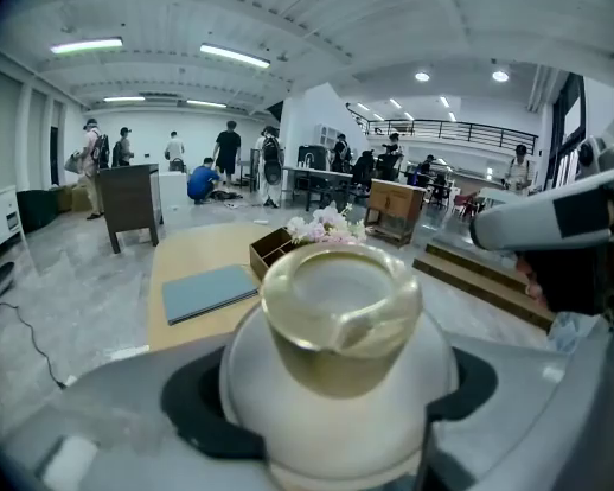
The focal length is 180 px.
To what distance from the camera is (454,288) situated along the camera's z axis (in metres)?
1.25

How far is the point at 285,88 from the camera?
10.416 feet

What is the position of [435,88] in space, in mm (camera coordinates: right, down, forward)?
(4031, -5169, 3675)

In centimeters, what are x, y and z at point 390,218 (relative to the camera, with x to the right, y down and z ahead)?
(114.0, -36.3, 226.1)

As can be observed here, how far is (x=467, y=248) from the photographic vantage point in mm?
1597

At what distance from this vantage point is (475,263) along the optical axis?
130.0 centimetres

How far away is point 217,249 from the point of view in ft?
2.05

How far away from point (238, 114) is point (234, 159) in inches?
93.54

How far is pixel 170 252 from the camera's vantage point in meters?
0.57

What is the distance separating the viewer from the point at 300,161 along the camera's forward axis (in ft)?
11.75

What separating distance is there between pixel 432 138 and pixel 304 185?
5416 mm

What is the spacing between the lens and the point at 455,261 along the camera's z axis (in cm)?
144.7

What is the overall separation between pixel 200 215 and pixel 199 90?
12.338 ft

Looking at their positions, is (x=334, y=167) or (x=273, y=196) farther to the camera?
(x=334, y=167)

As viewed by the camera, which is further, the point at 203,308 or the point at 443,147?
the point at 443,147

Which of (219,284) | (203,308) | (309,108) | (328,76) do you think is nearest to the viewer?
(203,308)

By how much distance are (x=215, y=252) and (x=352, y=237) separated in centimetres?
48.4
